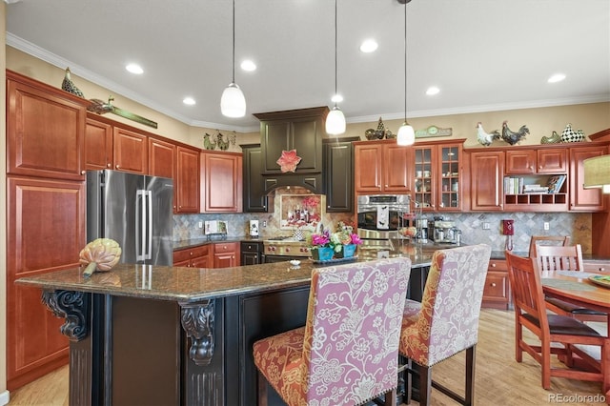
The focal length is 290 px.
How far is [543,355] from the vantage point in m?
2.16

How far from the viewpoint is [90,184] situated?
2.75 m

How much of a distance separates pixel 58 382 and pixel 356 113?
467 cm

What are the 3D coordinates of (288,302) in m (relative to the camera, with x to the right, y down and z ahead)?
(-0.10, 0.57, 1.64)

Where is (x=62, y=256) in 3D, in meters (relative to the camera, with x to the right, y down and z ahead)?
(-2.07, 0.46, 2.44)

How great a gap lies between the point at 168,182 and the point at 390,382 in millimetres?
3296

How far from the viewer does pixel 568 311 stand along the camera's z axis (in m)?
2.24

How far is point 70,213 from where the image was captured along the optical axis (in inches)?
98.4

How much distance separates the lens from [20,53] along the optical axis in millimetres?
2670

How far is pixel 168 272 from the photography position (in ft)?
5.44

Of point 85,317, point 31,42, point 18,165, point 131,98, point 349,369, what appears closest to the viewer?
point 349,369

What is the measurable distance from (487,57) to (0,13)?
4.17 meters

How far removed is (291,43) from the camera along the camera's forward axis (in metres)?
2.66

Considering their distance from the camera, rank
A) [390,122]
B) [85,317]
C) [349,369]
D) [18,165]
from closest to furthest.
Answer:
[349,369] < [85,317] < [18,165] < [390,122]

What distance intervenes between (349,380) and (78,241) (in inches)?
104

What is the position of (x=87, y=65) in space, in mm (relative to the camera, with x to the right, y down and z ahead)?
(-2341, -1480, 3066)

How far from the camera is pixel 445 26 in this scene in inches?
94.9

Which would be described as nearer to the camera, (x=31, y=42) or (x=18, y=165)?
(x=18, y=165)

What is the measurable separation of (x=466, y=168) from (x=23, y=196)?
493cm

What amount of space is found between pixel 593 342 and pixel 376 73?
3.02 m

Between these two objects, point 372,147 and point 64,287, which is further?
point 372,147

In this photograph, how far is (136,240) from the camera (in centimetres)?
307

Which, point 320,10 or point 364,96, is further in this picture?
point 364,96
